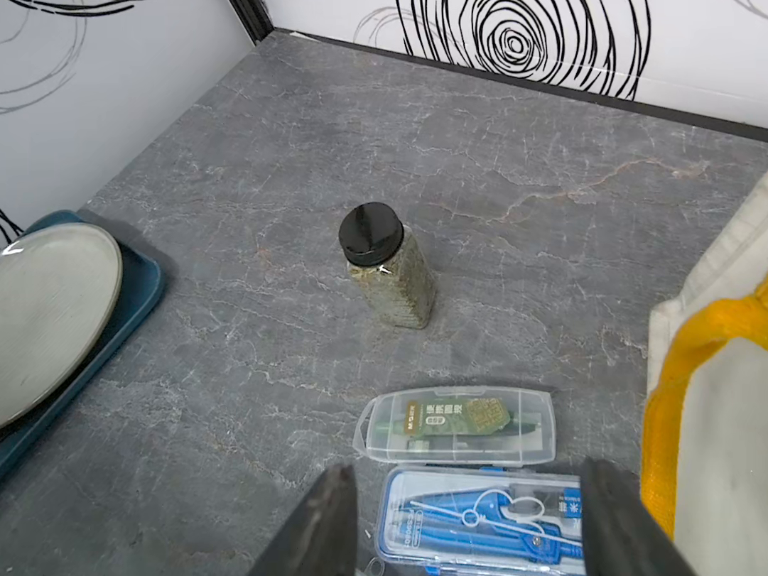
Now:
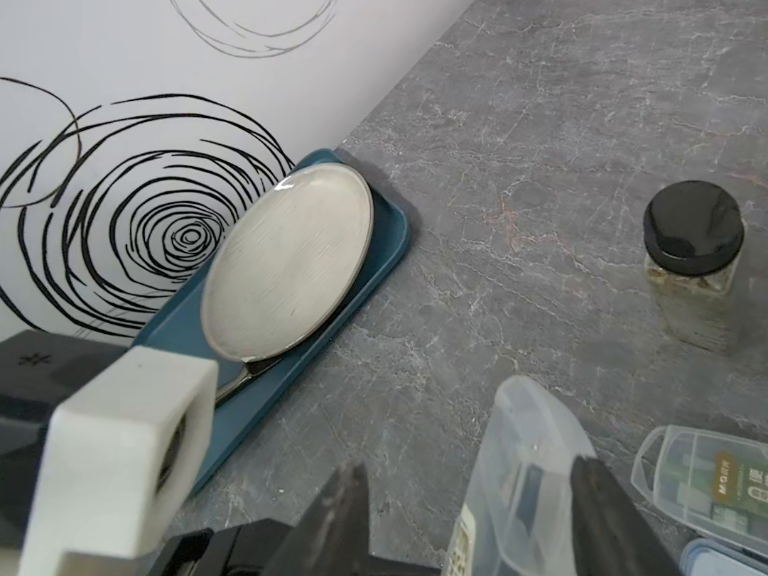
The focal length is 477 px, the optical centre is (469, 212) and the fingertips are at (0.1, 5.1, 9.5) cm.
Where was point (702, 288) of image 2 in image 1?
[384, 275]
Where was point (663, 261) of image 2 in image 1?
[354, 260]
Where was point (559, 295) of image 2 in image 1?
[305, 312]
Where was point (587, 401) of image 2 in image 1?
[326, 388]
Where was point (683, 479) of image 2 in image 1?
[388, 429]
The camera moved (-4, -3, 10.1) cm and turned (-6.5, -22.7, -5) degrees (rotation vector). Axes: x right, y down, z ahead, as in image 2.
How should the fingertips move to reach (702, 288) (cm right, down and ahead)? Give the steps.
In image 1: (384, 275)
Lens distortion: small
Without the rotation = (384, 275) rotated by (6.5, 22.7, 5) degrees = (573, 221)
Shift in x = 573 − 702 = -129 px
Pixels from centre = 573 − 469 = 104 px
Depth = (focal length × move right − pixels from centre × move ahead) / shift = (477 × (-4) − 104 × 10.1) / (-129) = (-1908 − 1050.4) / (-129) = -2958.4 / (-129) = 22.9 cm
Right of the camera ≈ 11.3 cm
Down from the camera ≈ 3.4 cm
From the fingertips = (right, down, depth) − fingertips = (11.3, 3.4, 22.9) − (0.1, 5.1, 9.5) = (11.2, -1.7, 13.4) cm
Between the fingers? no
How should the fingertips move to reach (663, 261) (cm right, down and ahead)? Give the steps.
In image 1: (354, 260)
Lens distortion: small
Without the rotation = (354, 260) rotated by (6.5, 22.7, 5) degrees = (545, 203)
Shift in x = 545 − 663 = -118 px
Pixels from centre = 545 − 469 = 76 px
Depth = (focal length × move right − pixels from centre × move ahead) / shift = (477 × (-4) − 76 × 10.1) / (-118) = (-1908 − 767.6) / (-118) = -2675.6 / (-118) = 22.7 cm
Right of the camera = (x − centre x) × depth / focal length = (663 − 469) × 22.7 / 477 = 9.2 cm
Down from the camera = (y − centre y) × depth / focal length = (261 − 212) × 22.7 / 477 = 2.3 cm
From the fingertips = (right, down, depth) − fingertips = (9.2, 2.3, 22.7) − (0.1, 5.1, 9.5) = (9.1, -2.8, 13.2) cm
Between the fingers? no
